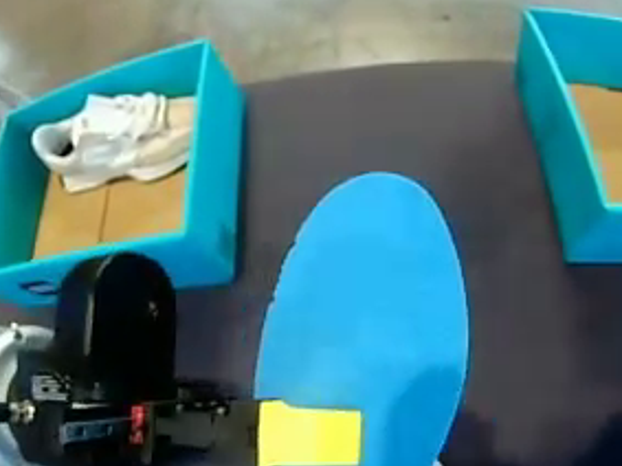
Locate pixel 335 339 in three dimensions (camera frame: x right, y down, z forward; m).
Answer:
(0.010, 0.043, 0.186)

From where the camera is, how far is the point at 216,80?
0.578m

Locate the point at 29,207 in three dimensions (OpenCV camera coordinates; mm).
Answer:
(-455, -68, 666)

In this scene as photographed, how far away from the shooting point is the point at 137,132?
23.45 inches

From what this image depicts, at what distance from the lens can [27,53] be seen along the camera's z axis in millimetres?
2451

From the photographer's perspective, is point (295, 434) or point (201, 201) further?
point (201, 201)

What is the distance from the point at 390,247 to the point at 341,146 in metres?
0.447

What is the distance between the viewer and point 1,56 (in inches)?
101.35

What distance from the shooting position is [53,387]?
0.181 m

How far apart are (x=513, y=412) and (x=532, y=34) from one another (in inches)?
17.84

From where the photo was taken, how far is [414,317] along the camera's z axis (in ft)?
0.599

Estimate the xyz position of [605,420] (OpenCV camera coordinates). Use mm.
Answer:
(341, 185, 417)

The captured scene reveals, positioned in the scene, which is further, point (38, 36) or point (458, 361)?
point (38, 36)

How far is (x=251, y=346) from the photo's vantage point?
0.531m

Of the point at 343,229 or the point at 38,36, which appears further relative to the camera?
the point at 38,36

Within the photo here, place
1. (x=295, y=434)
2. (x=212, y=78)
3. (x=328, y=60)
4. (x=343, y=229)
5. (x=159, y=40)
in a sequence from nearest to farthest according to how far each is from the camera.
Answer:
1. (x=295, y=434)
2. (x=343, y=229)
3. (x=212, y=78)
4. (x=328, y=60)
5. (x=159, y=40)

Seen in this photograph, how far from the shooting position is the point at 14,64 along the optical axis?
244.8 centimetres

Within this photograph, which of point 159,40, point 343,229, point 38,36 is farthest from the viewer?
point 38,36

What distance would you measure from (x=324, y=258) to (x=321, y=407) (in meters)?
0.064

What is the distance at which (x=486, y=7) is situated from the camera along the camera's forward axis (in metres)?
1.809

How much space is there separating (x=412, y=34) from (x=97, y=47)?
63.36 inches

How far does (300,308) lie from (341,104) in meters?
0.514

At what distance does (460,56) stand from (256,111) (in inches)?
52.60
